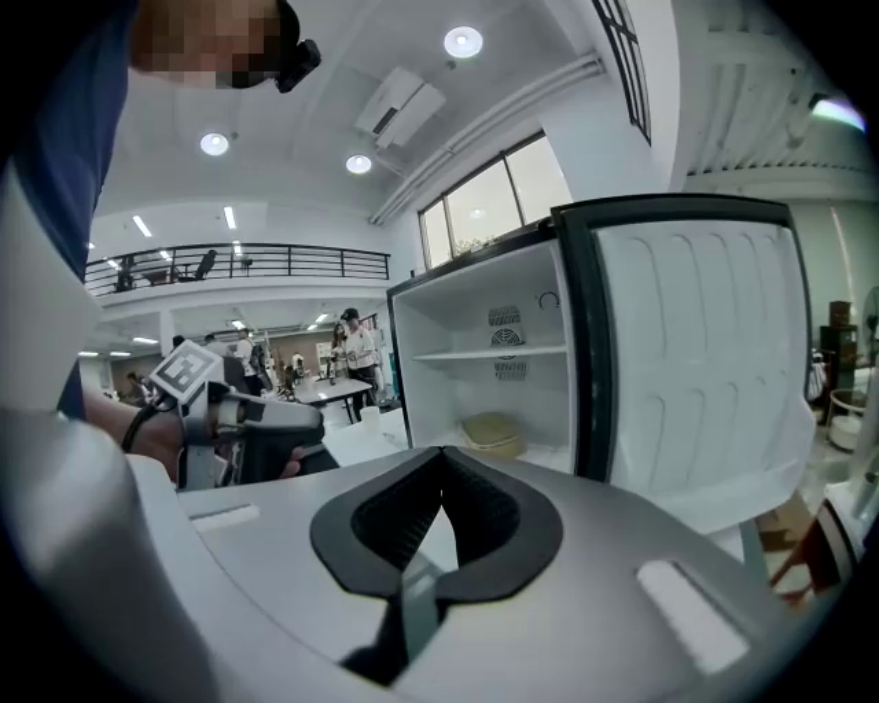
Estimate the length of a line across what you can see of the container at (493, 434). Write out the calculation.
Physical span ≈ 12.6 cm
Opposite edges: (464, 435), (521, 435)
Span in pixels = 521 - 464 = 57 px
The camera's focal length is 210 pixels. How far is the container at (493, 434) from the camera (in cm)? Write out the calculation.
Distance from the camera = focal length · physical span / span in pixels = 210 · 12.6 / 57 = 46.4 cm
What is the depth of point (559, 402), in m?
0.441
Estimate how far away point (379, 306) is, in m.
5.623
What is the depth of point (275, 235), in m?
3.470
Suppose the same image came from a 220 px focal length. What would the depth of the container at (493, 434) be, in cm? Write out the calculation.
Distance from the camera = focal length · physical span / span in pixels = 220 · 12.6 / 57 = 48.6 cm
